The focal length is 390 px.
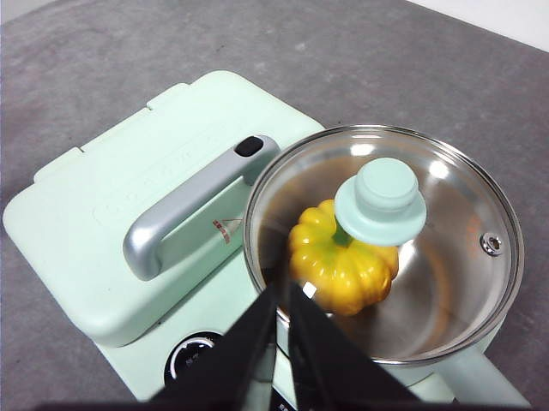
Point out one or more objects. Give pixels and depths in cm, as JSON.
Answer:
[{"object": "pumpkin", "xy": [342, 261], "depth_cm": 26.1}]

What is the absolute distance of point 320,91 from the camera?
1.705 feet

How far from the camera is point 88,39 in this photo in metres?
0.620

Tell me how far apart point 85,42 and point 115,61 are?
0.271ft

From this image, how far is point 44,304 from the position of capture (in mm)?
363

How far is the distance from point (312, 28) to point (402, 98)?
20.4 cm

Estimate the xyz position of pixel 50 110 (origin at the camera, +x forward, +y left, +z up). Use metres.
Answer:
(0.523, 0.311, 0.126)

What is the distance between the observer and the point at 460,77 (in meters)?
0.519

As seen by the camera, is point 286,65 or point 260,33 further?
point 260,33

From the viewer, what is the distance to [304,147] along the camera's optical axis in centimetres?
26.6

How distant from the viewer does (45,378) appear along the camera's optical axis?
12.77 inches

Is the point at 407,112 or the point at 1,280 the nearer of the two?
the point at 1,280

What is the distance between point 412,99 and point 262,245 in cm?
34.9

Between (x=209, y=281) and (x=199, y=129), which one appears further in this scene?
(x=199, y=129)

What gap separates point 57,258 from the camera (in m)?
0.291

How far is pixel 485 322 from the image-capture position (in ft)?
0.639

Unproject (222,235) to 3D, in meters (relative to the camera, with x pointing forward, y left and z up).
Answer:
(0.299, 0.046, -0.024)

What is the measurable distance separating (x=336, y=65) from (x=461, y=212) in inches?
14.68
